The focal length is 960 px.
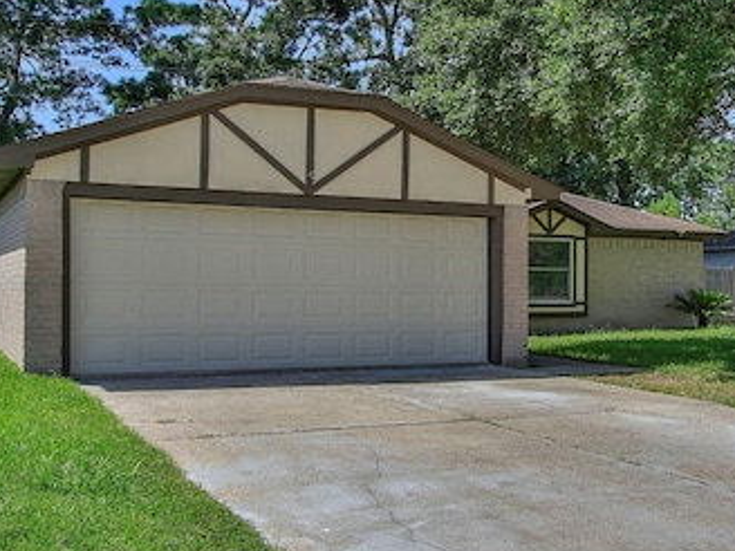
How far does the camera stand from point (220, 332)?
12.2 m

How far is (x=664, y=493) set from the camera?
19.0 ft

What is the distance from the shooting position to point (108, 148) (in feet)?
37.2

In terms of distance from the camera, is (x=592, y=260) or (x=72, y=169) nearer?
(x=72, y=169)

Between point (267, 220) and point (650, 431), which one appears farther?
point (267, 220)

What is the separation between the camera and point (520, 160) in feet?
58.3

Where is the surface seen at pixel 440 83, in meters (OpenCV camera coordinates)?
(1.29, -3.39, 16.81)

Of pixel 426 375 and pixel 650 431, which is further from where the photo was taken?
pixel 426 375

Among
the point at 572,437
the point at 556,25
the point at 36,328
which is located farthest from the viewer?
the point at 556,25

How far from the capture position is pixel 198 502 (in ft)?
17.7

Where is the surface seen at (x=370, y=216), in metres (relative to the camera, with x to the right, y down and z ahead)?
(0.05, -0.80, 12.84)

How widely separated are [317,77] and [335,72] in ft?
2.04

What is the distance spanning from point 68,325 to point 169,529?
694 cm

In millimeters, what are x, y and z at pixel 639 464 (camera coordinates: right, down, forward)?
(1924, 1338, 6671)

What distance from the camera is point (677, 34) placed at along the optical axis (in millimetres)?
10203

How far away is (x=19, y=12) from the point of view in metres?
30.9

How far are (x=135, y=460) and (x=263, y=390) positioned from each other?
13.6 ft

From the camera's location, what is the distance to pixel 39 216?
10972mm

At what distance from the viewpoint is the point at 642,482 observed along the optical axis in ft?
20.0

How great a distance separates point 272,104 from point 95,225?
256 centimetres

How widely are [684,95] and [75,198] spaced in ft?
22.7

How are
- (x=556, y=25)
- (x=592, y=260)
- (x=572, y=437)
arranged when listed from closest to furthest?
(x=572, y=437) → (x=556, y=25) → (x=592, y=260)

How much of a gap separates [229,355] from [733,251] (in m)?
22.3
